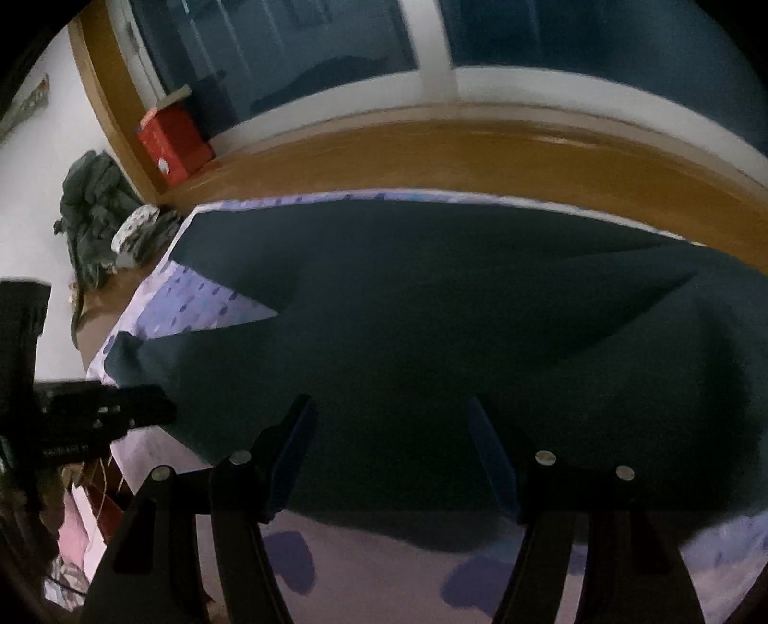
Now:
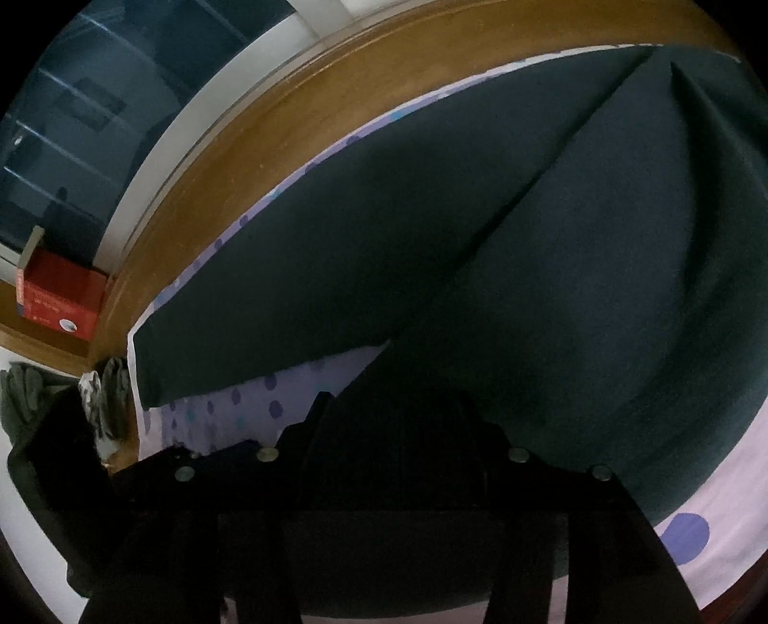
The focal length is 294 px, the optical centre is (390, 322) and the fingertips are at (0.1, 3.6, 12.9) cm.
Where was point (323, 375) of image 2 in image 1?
[251, 311]
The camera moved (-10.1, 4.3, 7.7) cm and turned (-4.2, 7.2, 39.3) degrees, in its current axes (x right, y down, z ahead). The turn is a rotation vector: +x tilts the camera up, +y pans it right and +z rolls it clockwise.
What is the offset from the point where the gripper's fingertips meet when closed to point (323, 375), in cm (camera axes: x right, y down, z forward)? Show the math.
In image 1: (251, 311)
Lens distortion: too large to triangulate
Estimated depth ≈ 16.9 cm
Right of the camera = (x - centre x) * depth / focal length = (323 - 390) * 16.9 / 294 = -3.9 cm
Down from the camera = (y - centre y) * depth / focal length = (375 - 322) * 16.9 / 294 = 3.0 cm
Offset = (right, down, depth) - fingertips = (-3.9, 3.0, 16.9) - (0.1, 3.6, 12.9) = (-4.0, -0.6, 4.0) cm
If I closed now, would that point be between the fingertips? no
